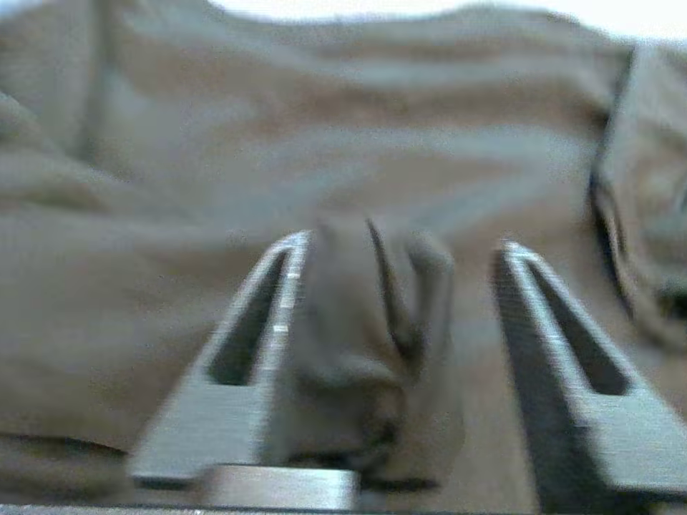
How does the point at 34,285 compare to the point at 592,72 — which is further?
the point at 592,72

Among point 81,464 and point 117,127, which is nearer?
point 81,464

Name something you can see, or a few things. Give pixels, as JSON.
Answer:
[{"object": "shirt", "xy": [363, 337]}]

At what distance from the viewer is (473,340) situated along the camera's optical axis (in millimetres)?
172

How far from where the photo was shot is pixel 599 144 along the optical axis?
0.23m

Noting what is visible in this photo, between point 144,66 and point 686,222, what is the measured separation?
0.25 metres

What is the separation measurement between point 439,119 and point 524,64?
0.207 feet

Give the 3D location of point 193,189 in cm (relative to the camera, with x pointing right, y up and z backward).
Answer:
(-5.9, 2.7, -18.7)

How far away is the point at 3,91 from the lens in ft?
0.63

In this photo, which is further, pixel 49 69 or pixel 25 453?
pixel 49 69

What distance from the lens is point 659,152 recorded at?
0.739 ft

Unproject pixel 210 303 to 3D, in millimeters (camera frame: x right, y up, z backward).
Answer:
(-43, -15, -153)

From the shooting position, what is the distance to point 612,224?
201 millimetres

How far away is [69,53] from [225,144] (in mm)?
79

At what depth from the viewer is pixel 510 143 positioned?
0.718 feet

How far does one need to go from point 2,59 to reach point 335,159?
0.14m

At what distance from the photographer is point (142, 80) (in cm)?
20.5

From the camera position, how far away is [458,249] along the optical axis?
190 mm
